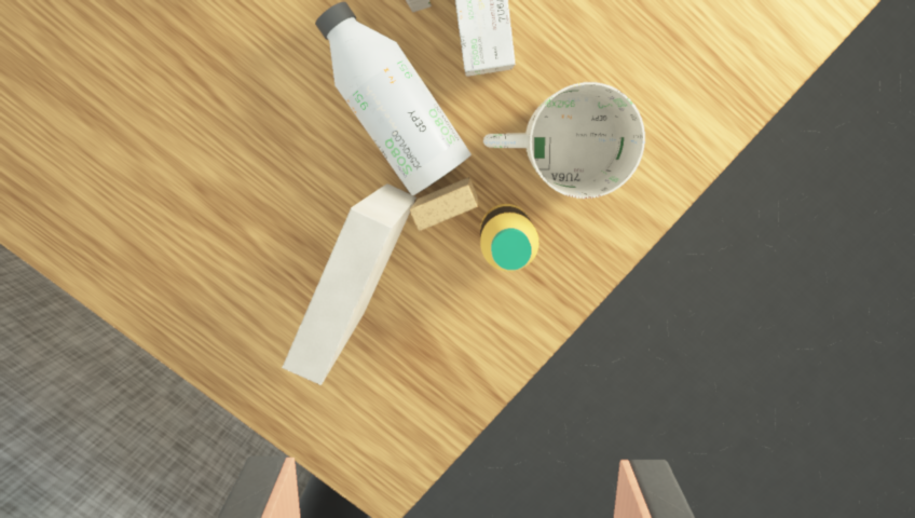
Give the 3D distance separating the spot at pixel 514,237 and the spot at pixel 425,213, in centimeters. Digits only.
7.1
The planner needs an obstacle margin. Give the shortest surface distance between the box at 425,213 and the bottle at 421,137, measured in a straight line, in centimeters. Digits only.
0.7
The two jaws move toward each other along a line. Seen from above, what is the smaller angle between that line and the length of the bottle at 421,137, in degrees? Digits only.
55
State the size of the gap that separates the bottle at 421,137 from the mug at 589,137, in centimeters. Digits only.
1.5
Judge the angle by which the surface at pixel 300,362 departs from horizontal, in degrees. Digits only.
0
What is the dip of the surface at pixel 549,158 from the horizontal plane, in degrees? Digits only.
0
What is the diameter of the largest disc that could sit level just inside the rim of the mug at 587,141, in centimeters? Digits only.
8.0
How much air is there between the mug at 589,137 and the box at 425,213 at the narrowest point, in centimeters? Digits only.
3.1
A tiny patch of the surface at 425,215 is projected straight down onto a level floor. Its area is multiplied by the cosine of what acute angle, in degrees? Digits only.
0
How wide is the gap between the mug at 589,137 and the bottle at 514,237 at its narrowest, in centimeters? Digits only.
3.1
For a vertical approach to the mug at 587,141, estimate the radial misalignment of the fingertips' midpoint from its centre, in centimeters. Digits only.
10.6
